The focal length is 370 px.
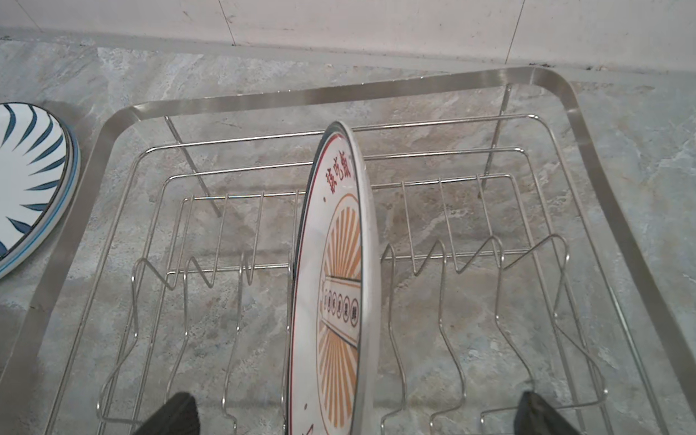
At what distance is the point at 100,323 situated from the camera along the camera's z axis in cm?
30.9

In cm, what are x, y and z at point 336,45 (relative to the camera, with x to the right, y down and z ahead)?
(-1.5, -19.6, 44.9)

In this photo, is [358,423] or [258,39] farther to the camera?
[258,39]

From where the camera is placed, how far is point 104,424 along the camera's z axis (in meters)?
0.273

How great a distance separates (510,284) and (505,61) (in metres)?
0.255

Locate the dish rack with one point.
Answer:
(332, 96)

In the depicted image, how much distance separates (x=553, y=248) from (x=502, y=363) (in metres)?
0.097

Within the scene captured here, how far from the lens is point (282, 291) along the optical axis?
0.305 m

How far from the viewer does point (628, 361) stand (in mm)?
262

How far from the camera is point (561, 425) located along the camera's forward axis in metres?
0.081

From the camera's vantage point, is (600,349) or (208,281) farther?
(208,281)

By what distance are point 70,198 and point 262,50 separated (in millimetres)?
256

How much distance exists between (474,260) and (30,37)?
66.0cm

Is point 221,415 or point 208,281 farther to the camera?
point 208,281

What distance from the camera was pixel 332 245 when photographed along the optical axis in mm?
220

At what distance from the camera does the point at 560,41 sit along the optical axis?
0.388 meters

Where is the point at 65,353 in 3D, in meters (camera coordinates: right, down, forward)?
(-0.226, 0.100, 0.302)

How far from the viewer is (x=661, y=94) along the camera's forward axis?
355 mm
